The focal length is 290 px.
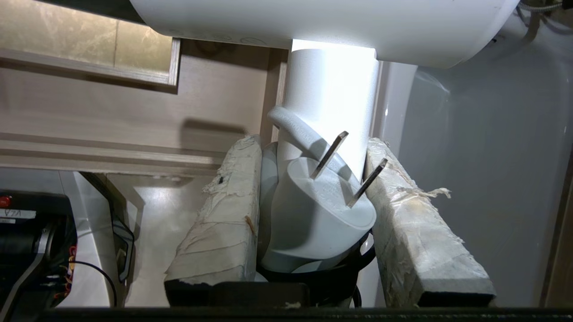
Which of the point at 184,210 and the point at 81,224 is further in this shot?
the point at 184,210

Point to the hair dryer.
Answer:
(331,89)

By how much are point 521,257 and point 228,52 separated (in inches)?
43.20

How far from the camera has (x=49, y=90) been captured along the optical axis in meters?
0.654

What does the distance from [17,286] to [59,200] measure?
293 millimetres

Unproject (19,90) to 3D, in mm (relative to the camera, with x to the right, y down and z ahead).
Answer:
(-596, -159, 635)

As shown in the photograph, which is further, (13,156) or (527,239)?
(527,239)

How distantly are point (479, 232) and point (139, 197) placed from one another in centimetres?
119.2

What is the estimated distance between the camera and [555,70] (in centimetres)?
79.1

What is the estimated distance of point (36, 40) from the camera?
0.822 meters

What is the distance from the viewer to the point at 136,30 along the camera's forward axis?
0.900m

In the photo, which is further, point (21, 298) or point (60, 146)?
point (21, 298)

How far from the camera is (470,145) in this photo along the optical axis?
3.352 ft

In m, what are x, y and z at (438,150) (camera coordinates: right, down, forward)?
(0.583, -0.042, 1.097)

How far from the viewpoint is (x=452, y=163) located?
1086 millimetres

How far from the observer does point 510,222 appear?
36.13 inches

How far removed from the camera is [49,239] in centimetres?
74.9

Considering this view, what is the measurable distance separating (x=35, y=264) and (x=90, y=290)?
0.170m
